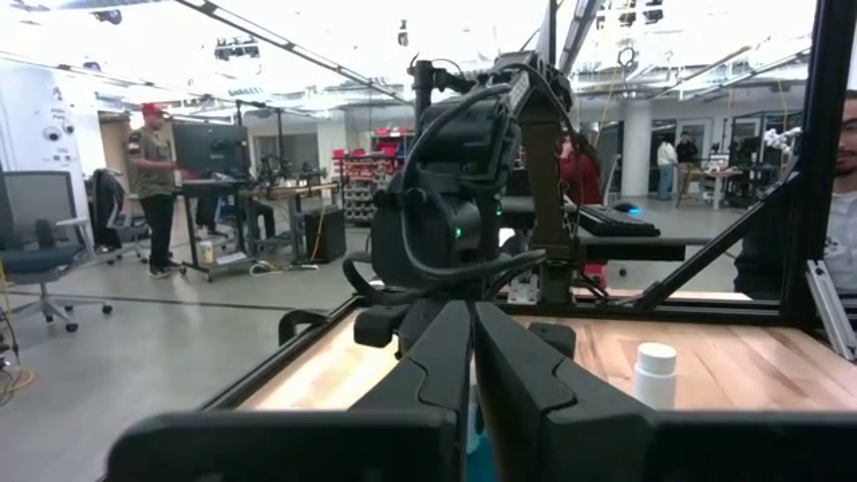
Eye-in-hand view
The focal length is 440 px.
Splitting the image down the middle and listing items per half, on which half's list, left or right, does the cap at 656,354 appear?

right

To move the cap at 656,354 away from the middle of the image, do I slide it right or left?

right

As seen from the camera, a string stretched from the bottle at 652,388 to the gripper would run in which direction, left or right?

left

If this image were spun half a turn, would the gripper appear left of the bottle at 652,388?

no

